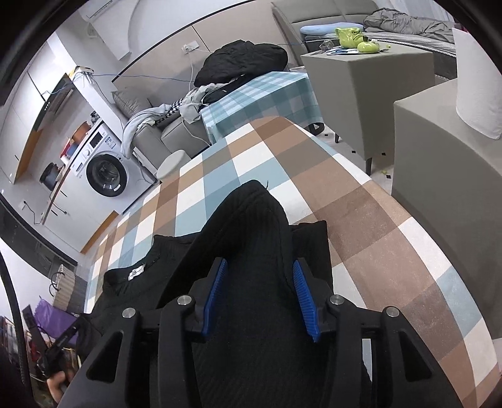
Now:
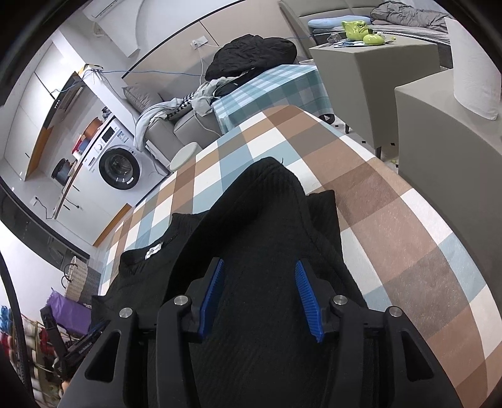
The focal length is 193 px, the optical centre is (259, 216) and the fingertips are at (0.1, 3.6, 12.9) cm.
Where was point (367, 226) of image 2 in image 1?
[361, 261]
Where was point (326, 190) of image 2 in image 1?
[318, 221]
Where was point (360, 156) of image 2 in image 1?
[355, 178]
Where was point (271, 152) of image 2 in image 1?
[258, 170]
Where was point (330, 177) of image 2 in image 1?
[322, 202]
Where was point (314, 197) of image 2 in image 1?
[304, 229]
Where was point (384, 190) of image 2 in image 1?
[381, 219]
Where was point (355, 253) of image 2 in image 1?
[347, 291]
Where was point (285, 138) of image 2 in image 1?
[273, 154]
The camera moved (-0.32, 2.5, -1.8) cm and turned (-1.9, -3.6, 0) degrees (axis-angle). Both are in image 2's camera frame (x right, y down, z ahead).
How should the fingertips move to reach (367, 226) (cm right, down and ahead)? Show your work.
In image 1: (361, 261)
Lens distortion: too large to triangulate
Estimated depth ~ 16.0 cm
Right of the camera ~ 10.1 cm
Down from the camera ~ 1.0 cm
From the fingertips = (right, down, depth) - fingertips = (10.1, 1.0, 16.0) - (0.1, 3.6, 12.9) = (10.0, -2.6, 3.1) cm
Between the fingers? no
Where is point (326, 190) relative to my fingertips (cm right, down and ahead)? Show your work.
In image 1: (318, 221)
Lens distortion: small
With the camera's turn undone = (318, 221) rotated by (1.9, 3.6, 0) degrees = (332, 215)
Disparity in y = 215 - 190 = 25 px
Pixels from centre = 215 - 216 = -1 px
Depth = (focal length * move down - pixels from centre * move ahead) / disparity = (193 * 2.5 - (-1) * (-1.8)) / 25 = (482.5 - 1.8) / 25 = 480.7 / 25 = 19.2 cm
Right of the camera ~ 7.0 cm
Down from the camera ~ -2.6 cm
From the fingertips = (right, down, depth) - fingertips = (7.0, -2.6, 19.2) - (0.1, 3.6, 12.9) = (6.9, -6.2, 6.3) cm
Between the fingers? no
